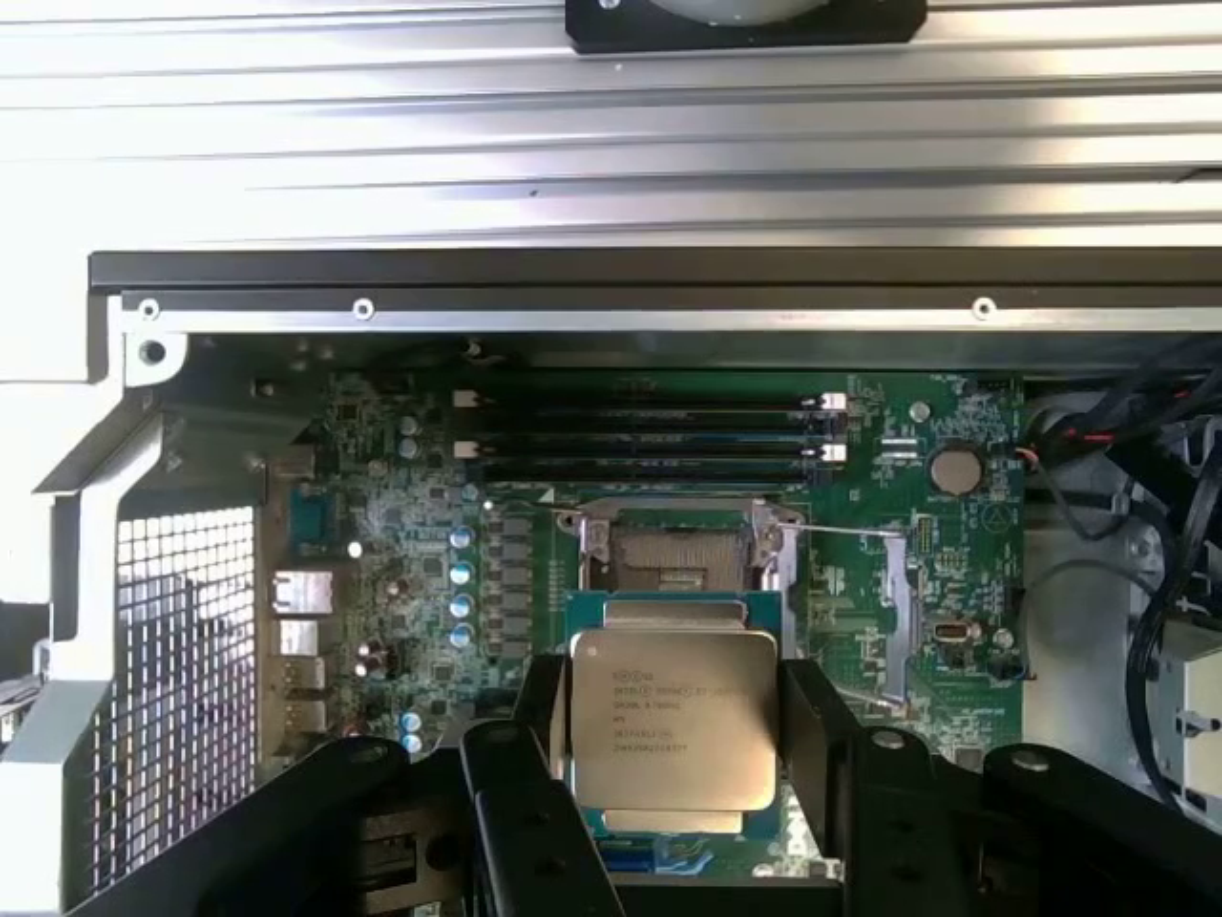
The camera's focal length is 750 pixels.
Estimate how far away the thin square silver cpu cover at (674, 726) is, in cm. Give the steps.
True span ≈ 3.1 cm
Endpoints: (674, 633), (674, 810)
Span in pixels = 810 - 633 = 177 px
Distance = focal length × true span / span in pixels = 750 × 3.1 / 177 = 13.1 cm
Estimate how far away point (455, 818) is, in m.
0.098
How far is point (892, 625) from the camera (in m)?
0.312
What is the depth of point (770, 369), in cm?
31.2
